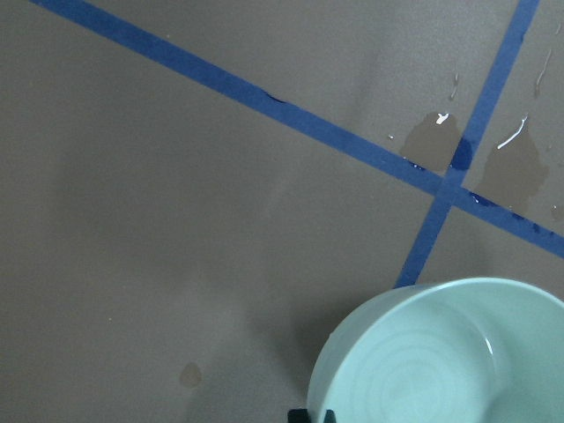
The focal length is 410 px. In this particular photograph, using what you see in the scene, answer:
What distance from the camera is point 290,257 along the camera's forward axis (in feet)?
0.63

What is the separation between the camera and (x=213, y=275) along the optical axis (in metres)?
0.19

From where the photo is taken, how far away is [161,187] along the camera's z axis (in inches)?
7.18

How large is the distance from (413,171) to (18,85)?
179mm

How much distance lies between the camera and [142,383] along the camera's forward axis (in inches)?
7.43

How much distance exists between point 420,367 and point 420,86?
0.13m

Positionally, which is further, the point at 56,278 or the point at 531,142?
the point at 531,142

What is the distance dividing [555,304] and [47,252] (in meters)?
0.21

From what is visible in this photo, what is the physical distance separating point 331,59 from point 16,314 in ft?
0.59

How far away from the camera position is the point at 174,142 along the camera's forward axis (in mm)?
181

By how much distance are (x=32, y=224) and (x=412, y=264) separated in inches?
6.86

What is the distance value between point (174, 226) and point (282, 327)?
0.227 feet

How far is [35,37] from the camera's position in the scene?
171mm

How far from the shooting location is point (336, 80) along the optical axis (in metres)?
0.19

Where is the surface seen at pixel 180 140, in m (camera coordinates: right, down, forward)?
(-0.045, -0.032, 0.182)

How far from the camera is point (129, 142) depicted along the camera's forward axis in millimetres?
179

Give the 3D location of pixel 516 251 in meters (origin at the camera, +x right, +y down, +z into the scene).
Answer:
(0.118, 0.019, 0.205)

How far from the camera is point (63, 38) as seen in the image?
17.2cm

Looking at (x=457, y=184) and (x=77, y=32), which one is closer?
(x=77, y=32)

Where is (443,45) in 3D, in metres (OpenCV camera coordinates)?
(0.076, -0.079, 0.192)
